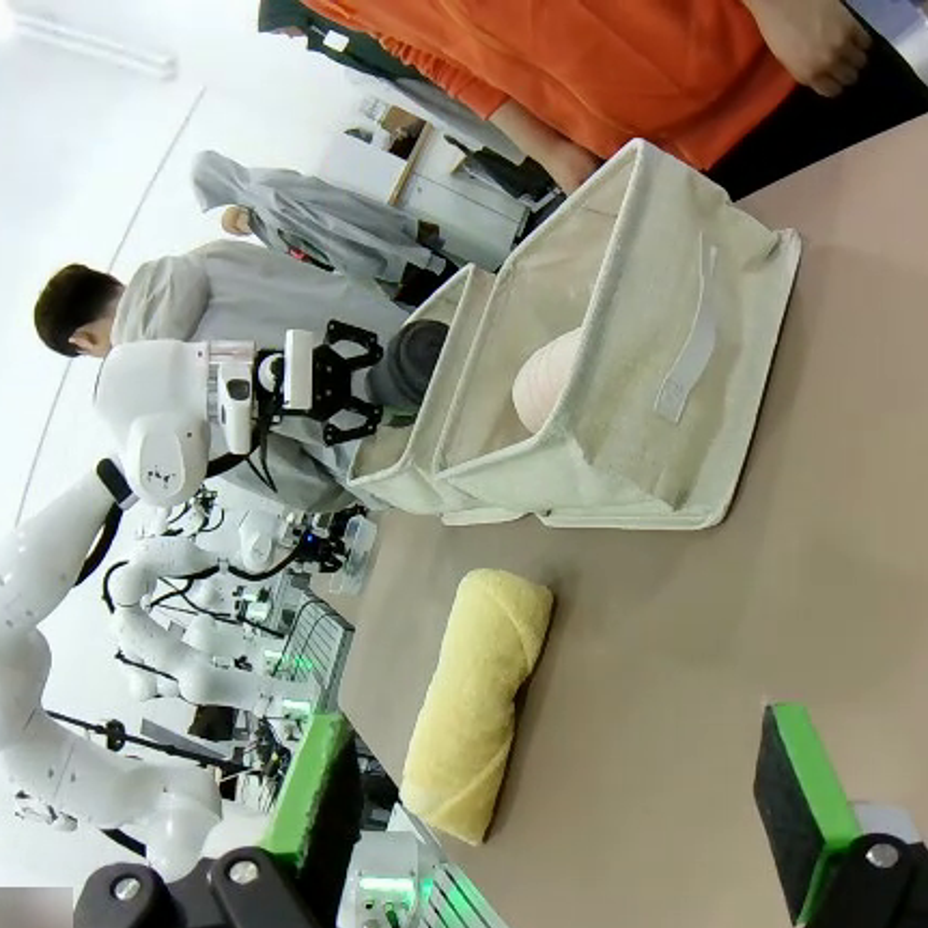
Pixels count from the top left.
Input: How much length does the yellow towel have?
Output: 21 centimetres
